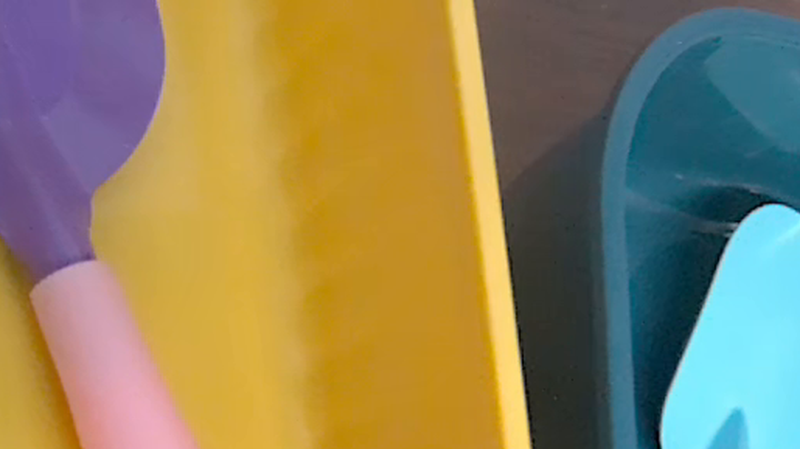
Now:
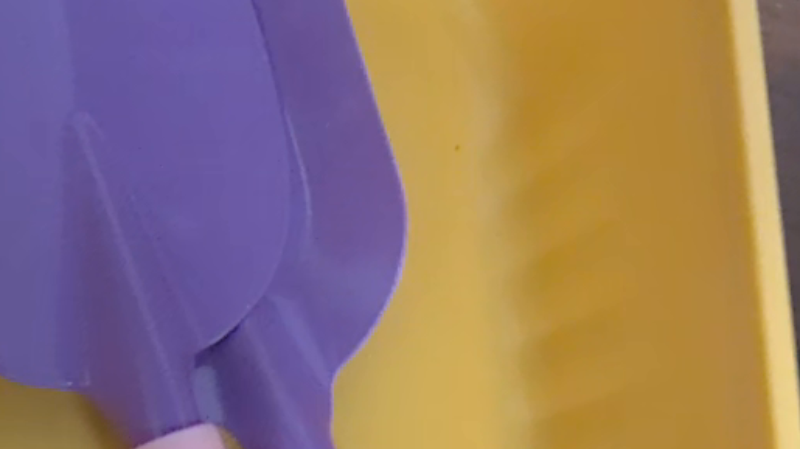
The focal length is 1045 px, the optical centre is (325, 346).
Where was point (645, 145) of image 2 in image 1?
out of view
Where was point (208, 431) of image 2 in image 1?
out of view
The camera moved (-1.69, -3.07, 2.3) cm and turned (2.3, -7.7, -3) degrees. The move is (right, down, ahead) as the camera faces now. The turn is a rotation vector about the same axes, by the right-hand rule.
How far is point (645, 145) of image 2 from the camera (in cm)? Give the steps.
Match in image 1: out of view, so can't triangulate
Estimated depth ≈ 18.4 cm
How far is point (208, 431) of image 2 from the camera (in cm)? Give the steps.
Match in image 1: out of view, so can't triangulate
Estimated depth ≈ 18.2 cm
